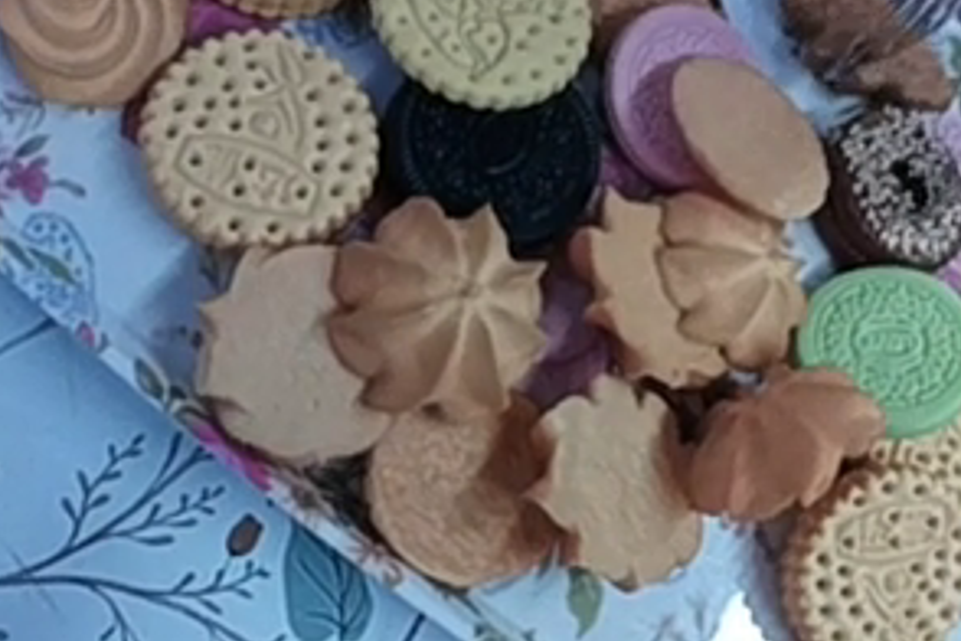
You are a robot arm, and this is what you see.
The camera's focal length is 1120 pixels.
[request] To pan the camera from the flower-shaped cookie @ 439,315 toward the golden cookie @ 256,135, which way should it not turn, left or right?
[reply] right
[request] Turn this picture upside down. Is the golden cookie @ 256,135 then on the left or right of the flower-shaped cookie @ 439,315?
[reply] right
